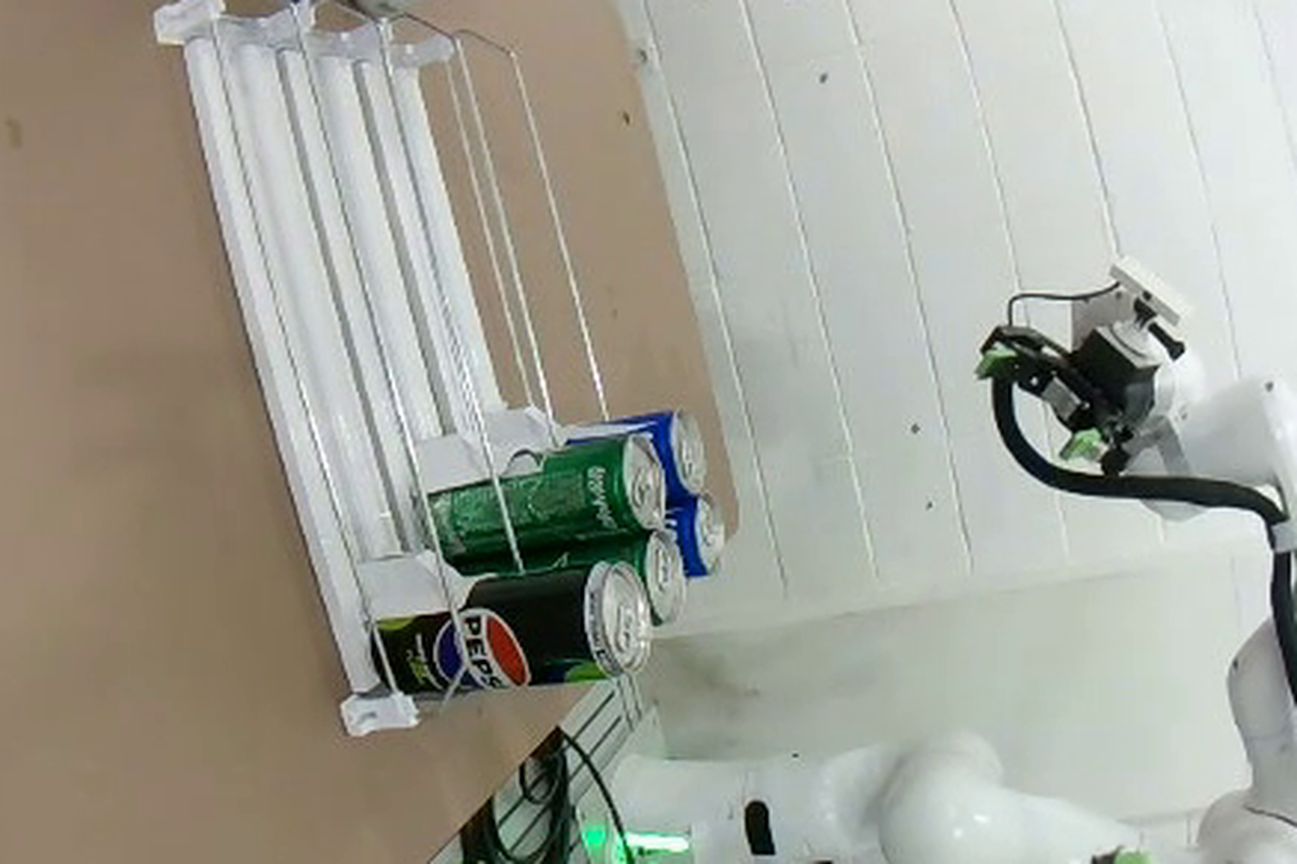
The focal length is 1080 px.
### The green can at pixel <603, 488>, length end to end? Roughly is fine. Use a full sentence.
Physically, the green can at pixel <603, 488> is about 13 centimetres in length.

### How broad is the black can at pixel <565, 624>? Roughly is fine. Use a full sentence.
The estimated width of the black can at pixel <565, 624> is 5 centimetres.

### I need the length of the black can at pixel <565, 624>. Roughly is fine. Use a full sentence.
The physical length of the black can at pixel <565, 624> comes to roughly 14 centimetres.

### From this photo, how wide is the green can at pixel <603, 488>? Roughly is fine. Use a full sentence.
The physical width of the green can at pixel <603, 488> comes out to 4 centimetres.

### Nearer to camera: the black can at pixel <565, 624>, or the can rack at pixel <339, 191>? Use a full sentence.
In this photo, of the black can at pixel <565, 624> and the can rack at pixel <339, 191>, the one closer to the camera is the black can.

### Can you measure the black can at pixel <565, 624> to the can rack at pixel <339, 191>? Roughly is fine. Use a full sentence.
The 3D distance between the black can at pixel <565, 624> and the can rack at pixel <339, 191> comes to 28 centimetres.

